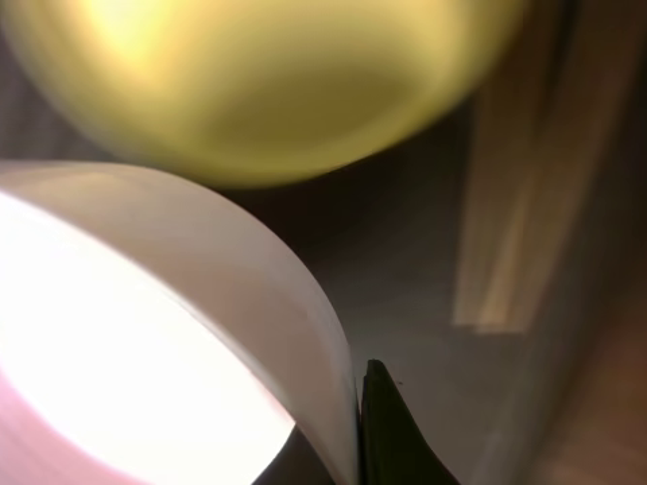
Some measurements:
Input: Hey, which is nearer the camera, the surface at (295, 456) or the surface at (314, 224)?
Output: The surface at (295, 456).
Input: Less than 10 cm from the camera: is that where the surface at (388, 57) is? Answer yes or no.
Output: No.
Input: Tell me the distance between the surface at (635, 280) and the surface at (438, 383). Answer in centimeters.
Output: 10.7 cm.
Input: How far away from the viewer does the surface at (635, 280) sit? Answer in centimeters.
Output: 20.2 cm.
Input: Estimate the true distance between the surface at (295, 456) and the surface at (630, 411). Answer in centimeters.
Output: 22.2 cm.
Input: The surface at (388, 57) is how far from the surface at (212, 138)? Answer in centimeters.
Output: 8.3 cm.
